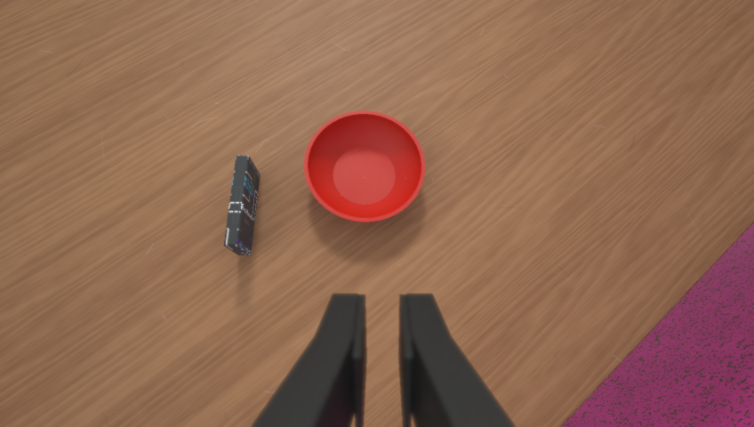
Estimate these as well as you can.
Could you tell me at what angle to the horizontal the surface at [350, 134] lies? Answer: 44°.
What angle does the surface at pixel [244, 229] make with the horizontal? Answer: 90°.
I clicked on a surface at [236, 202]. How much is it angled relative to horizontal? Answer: 0°.
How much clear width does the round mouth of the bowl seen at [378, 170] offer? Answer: 8.5 centimetres.
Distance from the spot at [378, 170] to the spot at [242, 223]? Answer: 11.3 centimetres.
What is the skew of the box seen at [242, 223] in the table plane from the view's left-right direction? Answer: 89°.
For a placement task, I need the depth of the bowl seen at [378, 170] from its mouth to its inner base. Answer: 2.2 centimetres.
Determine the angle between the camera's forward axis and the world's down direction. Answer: 18°.
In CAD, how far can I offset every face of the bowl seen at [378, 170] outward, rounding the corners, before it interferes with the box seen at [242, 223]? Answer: 3.7 centimetres.
